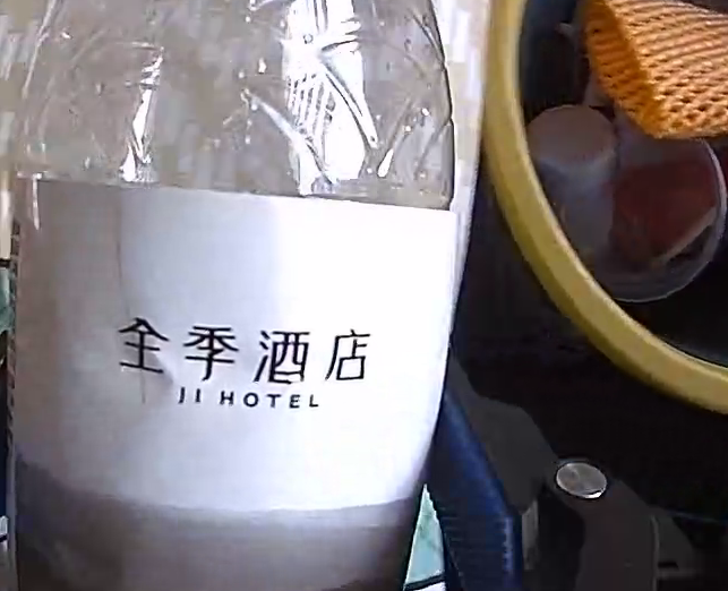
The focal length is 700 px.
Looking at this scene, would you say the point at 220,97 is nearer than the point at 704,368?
Yes

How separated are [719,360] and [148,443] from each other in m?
0.23

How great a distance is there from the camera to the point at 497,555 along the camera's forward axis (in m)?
0.09

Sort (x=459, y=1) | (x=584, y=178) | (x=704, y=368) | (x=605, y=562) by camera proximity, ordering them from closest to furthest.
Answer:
1. (x=605, y=562)
2. (x=459, y=1)
3. (x=704, y=368)
4. (x=584, y=178)

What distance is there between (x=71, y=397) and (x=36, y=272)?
1.8 cm

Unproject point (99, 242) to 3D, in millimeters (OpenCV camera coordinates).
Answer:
(-32, -6, 80)

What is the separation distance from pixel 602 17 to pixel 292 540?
248mm

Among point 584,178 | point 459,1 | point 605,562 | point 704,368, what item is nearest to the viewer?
point 605,562

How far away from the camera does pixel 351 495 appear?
0.09 meters

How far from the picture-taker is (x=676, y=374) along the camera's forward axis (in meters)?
0.21

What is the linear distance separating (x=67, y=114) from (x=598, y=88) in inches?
11.31

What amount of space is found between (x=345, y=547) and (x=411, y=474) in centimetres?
1.5

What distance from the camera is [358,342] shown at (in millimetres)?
88

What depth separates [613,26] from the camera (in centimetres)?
25.5

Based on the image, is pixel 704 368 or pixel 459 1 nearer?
pixel 459 1

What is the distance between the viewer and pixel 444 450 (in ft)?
0.35

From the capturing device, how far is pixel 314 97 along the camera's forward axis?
8.3cm

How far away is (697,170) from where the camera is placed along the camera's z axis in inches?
12.62

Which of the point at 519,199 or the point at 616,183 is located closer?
the point at 519,199

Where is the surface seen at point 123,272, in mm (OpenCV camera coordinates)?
(-28, -2, 79)

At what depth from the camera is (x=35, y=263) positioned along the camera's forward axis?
0.280 ft

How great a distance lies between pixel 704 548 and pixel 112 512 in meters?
0.08

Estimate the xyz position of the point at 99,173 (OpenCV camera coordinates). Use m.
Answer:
(-0.033, -0.015, 0.082)
